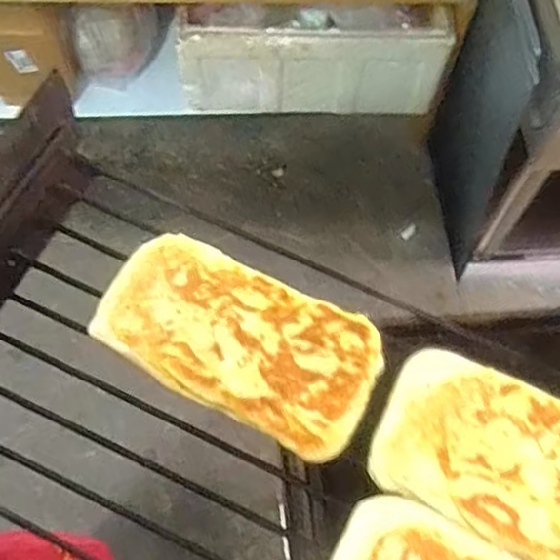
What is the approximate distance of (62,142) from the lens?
1.592 ft

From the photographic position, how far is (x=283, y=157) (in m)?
1.600

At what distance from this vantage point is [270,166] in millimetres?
1603

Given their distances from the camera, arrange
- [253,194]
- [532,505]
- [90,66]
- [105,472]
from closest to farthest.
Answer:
[532,505], [105,472], [90,66], [253,194]

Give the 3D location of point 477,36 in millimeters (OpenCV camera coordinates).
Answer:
(382, -470, 1309)

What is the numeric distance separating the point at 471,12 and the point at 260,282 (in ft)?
3.358

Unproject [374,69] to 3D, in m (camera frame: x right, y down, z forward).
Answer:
(0.189, -0.422, 1.361)

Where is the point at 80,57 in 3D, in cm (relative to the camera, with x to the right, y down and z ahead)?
(-41.4, -46.2, 141.8)

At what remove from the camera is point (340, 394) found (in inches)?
15.98

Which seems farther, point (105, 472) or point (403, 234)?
point (403, 234)

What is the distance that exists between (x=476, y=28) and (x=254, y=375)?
1.122 meters

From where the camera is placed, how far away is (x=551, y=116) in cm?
110.6

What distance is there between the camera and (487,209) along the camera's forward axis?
4.468 ft

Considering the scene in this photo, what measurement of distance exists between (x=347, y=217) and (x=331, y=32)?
43.9 cm

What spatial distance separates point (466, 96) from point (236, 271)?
43.39 inches

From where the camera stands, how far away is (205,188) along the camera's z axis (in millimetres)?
1614

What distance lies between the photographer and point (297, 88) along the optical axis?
4.573ft

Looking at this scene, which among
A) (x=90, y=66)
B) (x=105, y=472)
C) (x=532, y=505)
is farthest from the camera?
(x=90, y=66)

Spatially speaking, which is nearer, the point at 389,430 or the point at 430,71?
the point at 389,430

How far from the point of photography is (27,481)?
4.286ft

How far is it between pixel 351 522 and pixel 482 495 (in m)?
0.078

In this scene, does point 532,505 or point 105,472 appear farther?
point 105,472

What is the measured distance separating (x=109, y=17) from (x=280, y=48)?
1.167 feet
